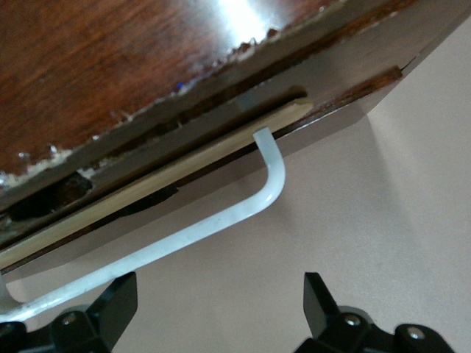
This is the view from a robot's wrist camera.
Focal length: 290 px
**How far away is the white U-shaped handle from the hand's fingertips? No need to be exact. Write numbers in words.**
one hundred three millimetres

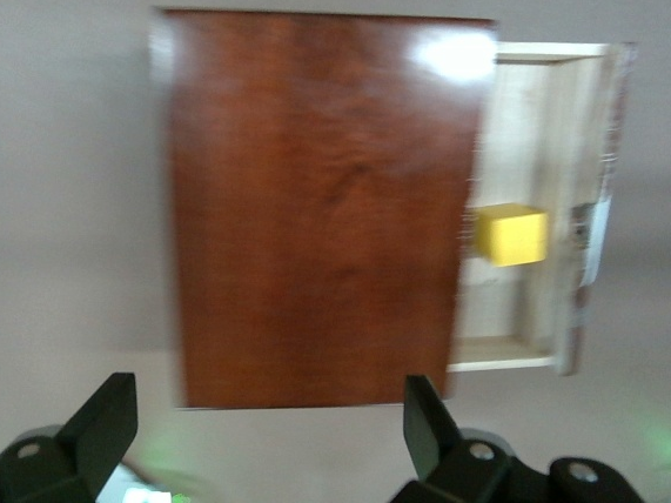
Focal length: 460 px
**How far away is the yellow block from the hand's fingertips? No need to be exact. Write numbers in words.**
three hundred fifty-four millimetres

